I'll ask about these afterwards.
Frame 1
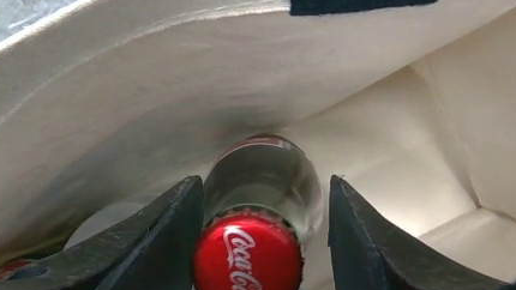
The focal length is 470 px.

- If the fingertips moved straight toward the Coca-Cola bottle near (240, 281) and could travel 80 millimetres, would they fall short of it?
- no
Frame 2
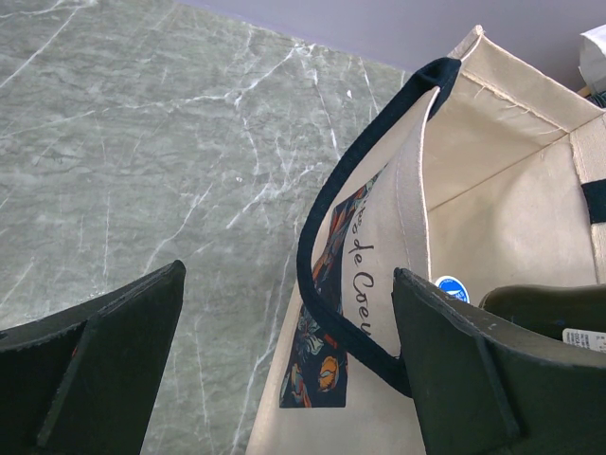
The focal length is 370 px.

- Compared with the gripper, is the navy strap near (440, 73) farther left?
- no
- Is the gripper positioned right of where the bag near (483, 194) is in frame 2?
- no
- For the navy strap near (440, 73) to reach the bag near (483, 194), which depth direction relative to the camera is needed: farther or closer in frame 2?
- farther
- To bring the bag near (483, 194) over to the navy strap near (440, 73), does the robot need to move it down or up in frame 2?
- up
